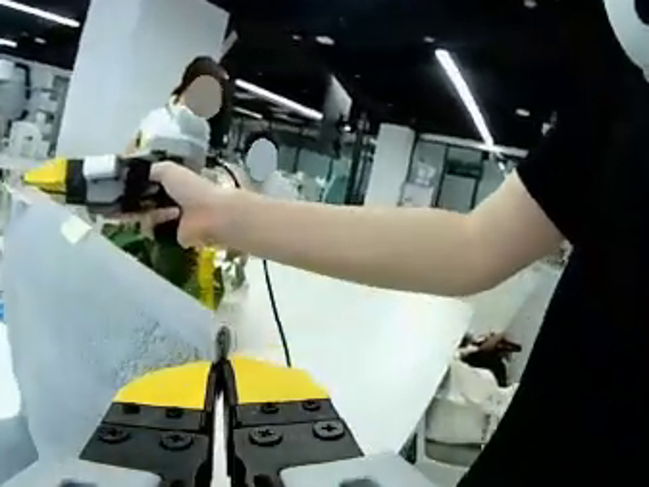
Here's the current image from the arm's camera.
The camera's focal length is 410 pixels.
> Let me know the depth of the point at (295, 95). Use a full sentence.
By my estimate, the point at (295, 95) is 5.09 m from the camera.
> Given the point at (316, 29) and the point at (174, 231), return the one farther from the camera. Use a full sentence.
Comparing the point at (174, 231) and the point at (316, 29), the more distant object is the point at (316, 29).
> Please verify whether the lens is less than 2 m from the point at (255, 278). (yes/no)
Yes
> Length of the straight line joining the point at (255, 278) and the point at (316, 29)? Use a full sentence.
A straight line from the point at (255, 278) to the point at (316, 29) would be 3.54 m long.
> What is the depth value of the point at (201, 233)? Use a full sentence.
Seen from the camera, the point at (201, 233) lies at a depth of 0.37 m.
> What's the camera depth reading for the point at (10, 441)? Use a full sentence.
The camera is separated from the point at (10, 441) by 0.34 m.
